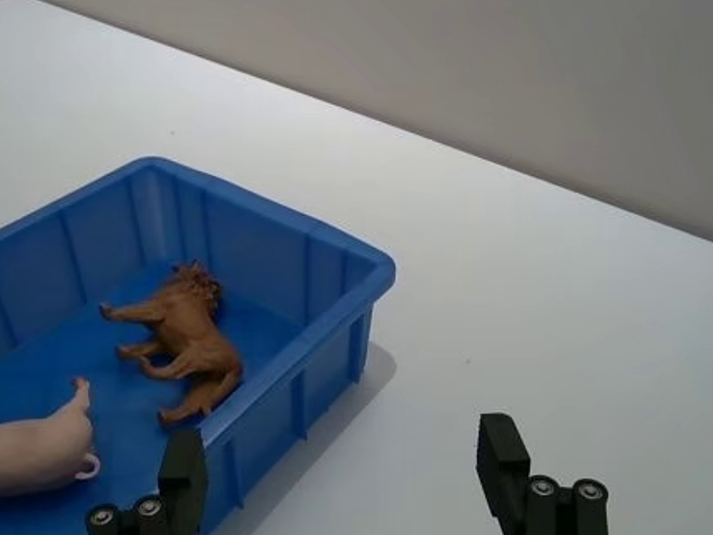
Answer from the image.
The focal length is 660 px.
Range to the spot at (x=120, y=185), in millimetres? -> Approx. 371 mm.
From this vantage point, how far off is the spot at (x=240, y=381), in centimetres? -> Approx. 34.5 cm.
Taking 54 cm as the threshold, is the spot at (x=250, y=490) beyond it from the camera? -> No.
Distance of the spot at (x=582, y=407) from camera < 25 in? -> Yes.
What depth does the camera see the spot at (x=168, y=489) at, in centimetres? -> Approx. 15.4 cm.
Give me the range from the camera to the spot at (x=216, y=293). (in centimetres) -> Approx. 36.5 cm.
